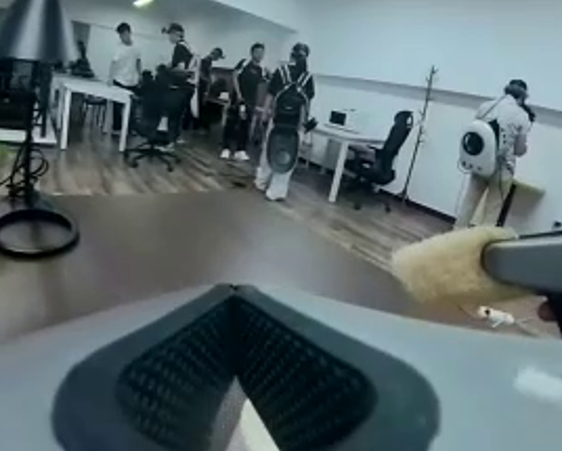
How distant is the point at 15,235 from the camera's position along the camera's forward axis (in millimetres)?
386

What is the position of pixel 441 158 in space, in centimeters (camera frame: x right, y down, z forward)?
(180.0, -66.7, 338.5)

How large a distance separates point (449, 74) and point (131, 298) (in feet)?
12.380

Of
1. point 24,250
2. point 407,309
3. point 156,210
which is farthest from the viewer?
point 156,210

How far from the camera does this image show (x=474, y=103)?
3.006 metres

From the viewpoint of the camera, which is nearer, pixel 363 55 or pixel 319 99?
pixel 363 55

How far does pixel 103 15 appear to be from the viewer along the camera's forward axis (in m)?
3.361

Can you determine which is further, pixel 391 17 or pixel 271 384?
pixel 391 17

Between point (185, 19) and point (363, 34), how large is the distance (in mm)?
2767

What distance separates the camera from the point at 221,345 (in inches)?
4.27

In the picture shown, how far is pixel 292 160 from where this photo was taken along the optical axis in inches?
117.46

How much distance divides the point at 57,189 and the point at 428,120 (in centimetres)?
375.4

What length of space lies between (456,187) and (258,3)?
3.404 m

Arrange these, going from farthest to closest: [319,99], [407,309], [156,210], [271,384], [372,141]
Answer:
[319,99], [372,141], [156,210], [407,309], [271,384]

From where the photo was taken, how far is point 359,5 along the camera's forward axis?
138.02 inches

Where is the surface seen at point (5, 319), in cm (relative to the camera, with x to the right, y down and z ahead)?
(-27.8, 11.9, 26.8)

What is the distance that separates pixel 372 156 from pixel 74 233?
3.330 metres

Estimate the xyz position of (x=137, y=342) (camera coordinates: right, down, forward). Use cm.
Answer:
(-3.3, 3.0, 7.3)

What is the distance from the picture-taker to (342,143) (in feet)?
10.538

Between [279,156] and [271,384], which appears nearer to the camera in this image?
[271,384]

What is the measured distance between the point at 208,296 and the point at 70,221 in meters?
0.469

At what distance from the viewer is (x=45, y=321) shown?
29.0 centimetres

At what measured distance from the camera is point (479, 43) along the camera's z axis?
276.9 centimetres
